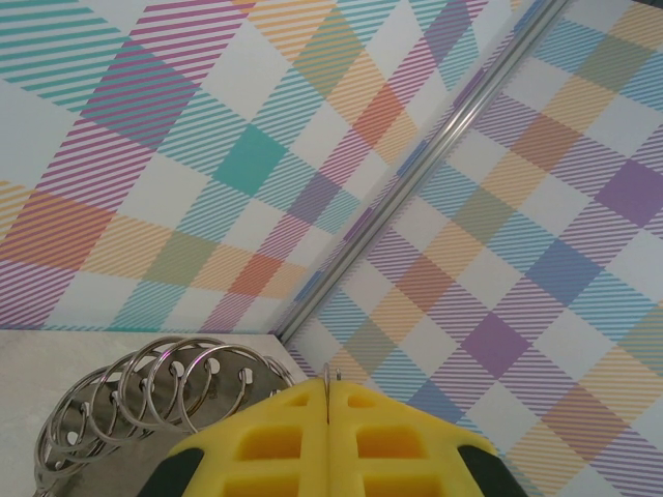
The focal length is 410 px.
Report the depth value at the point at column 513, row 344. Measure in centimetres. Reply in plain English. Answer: The camera is separated from the point at column 513, row 344 by 72.7 cm.
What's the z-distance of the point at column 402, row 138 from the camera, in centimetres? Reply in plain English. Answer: From where the picture was taken, the point at column 402, row 138 is about 77.5 cm away.
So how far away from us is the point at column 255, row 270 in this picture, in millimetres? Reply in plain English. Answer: From where the picture was taken, the point at column 255, row 270 is about 733 mm away.
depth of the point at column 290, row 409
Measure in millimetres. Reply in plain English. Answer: The point at column 290, row 409 lies at roughly 76 mm from the camera.
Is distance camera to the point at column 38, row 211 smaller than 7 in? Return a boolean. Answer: false
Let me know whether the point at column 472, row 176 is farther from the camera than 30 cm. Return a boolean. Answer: true
